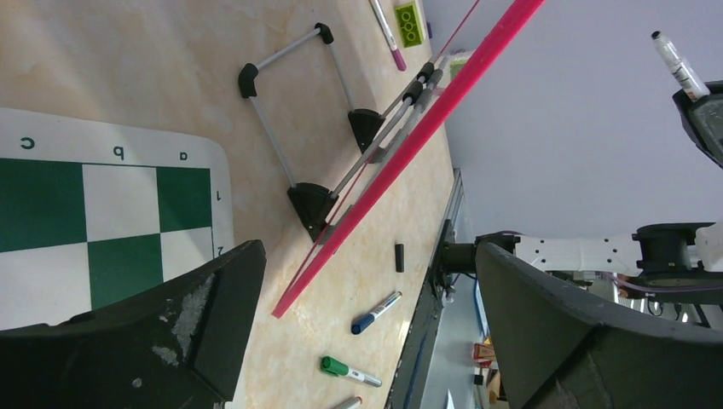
* **the white marker at [694, 87] offset from gripper (L/R):** right by 0.23 m
* **finger-to-board at [116, 219] gap:** 0.13 m
* **remaining stroke from fingertips to the white marker at [694, 87]:** 0.14 m
